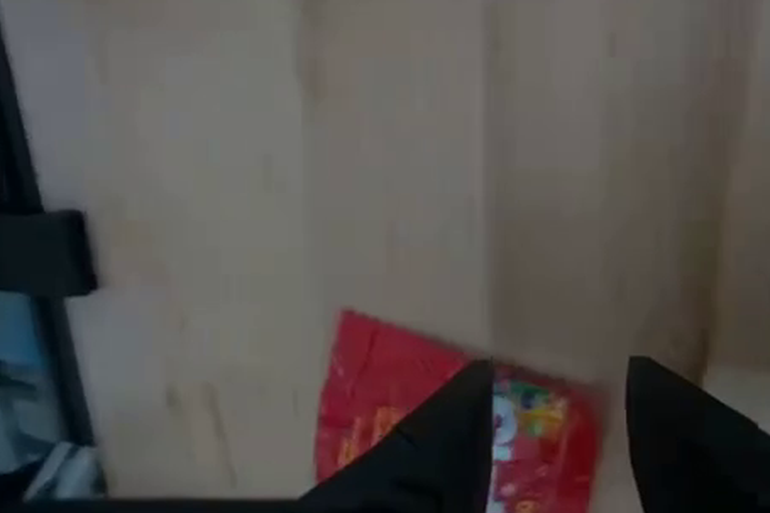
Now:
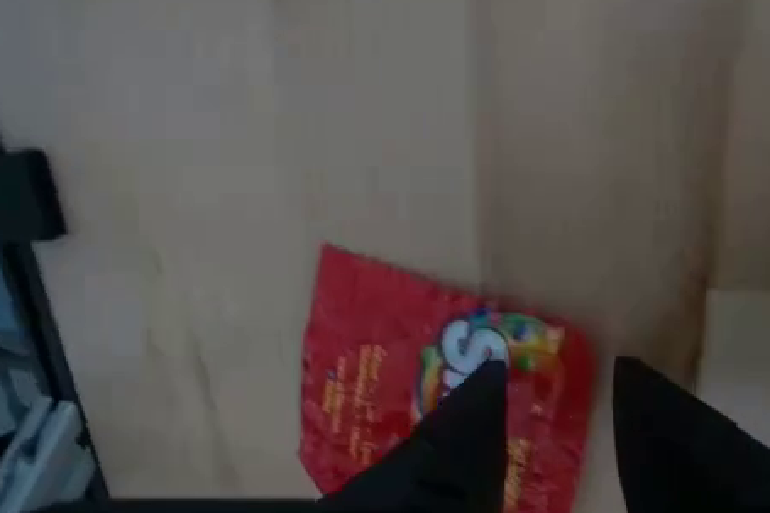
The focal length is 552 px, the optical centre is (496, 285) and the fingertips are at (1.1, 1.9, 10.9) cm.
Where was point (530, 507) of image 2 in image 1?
out of view
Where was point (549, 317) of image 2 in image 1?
[554, 384]
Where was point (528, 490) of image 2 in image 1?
out of view
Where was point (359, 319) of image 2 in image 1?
[375, 379]
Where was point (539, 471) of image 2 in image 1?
out of view
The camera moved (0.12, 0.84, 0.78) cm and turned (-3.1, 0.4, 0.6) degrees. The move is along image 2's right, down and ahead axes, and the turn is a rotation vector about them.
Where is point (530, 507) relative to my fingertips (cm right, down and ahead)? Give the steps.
Same point in image 1: out of view, so can't triangulate
Estimated depth ≈ 12.0 cm
Right of the camera = (x − centre x) × depth ÷ focal length = (530 − 496) × 12.0 ÷ 552 = 0.7 cm
Down from the camera = (y − centre y) × depth ÷ focal length = (507 − 285) × 12.0 ÷ 552 = 4.8 cm
Offset = (right, down, depth) − fingertips = (0.7, 4.8, 12.0) − (1.1, 1.9, 10.9) = (-0.4, 2.9, 1.1) cm
If I closed now, would that point be between the fingertips? no
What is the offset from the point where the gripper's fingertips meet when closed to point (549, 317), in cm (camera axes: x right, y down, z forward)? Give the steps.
Same point in image 1: (554, 384)
Lens distortion: small
Corrected for the turn = (554, 384) rotated by (3.1, -0.4, -0.6) degrees = (551, 353)
Parallax in y = 353 − 317 = 36 px
Pixels from centre = 353 − 285 = 68 px
Depth = (focal length × move down − pixels from centre × move ahead) ÷ parallax = (552 × 0.84 − 68 × 0.78) ÷ 36 = (463.68 − 53.04) ÷ 36 = 410.64 ÷ 36 = 11.4 cm
Right of the camera = (x − centre x) × depth ÷ focal length = (549 − 496) × 11.4 ÷ 552 = 1.1 cm
Down from the camera = (y − centre y) × depth ÷ focal length = (317 − 285) × 11.4 ÷ 552 = 0.7 cm
Offset = (right, down, depth) − fingertips = (1.1, 0.7, 11.4) − (1.1, 1.9, 10.9) = (0.0, -1.2, 0.5) cm
If I closed now, would that point be between the fingertips? maybe
